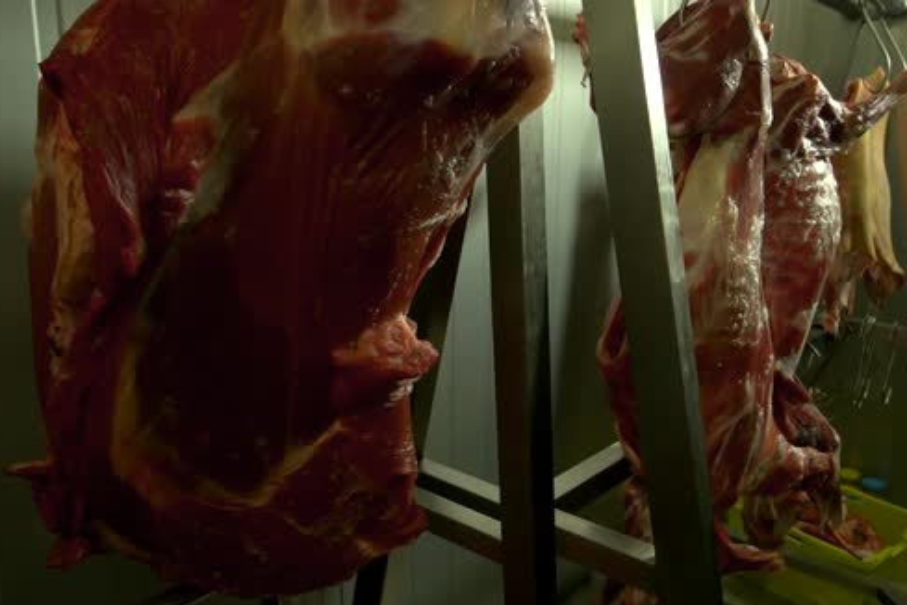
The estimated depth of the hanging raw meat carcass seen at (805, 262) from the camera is 1.54m.
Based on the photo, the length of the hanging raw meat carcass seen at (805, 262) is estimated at 0.85m.
